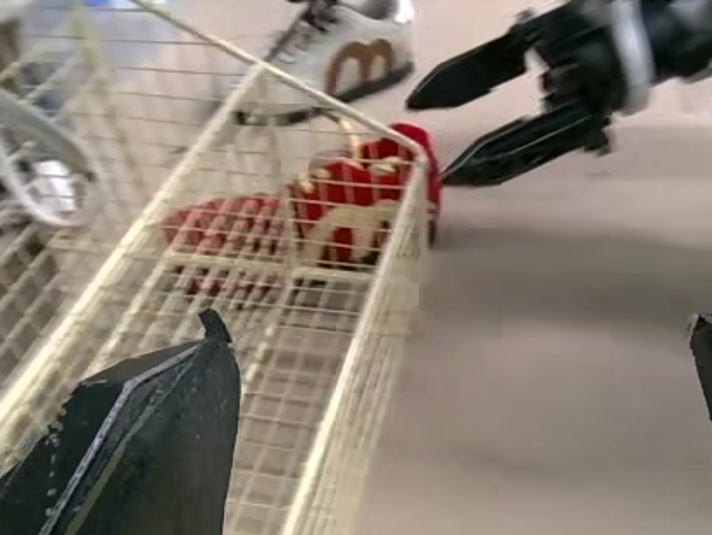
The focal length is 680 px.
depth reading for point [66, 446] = 66 millimeters.
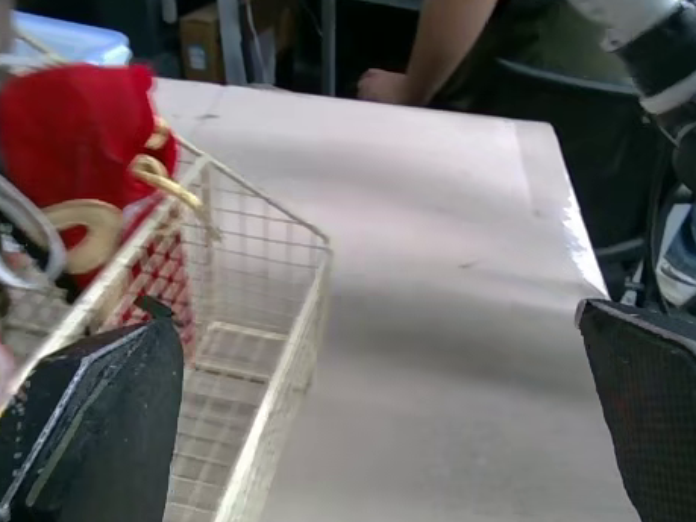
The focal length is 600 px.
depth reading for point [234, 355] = 371 millimeters.
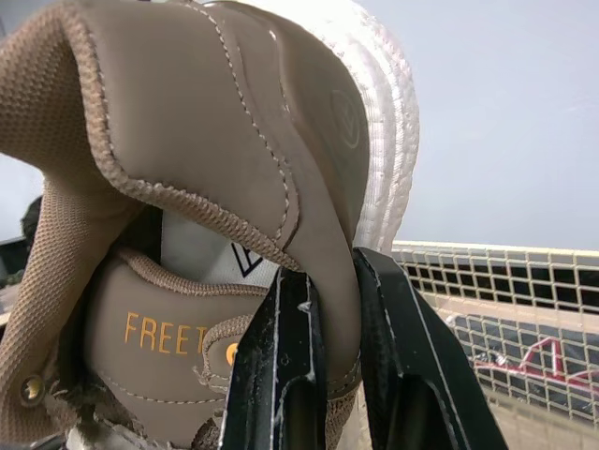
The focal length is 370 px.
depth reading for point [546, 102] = 487 millimeters.
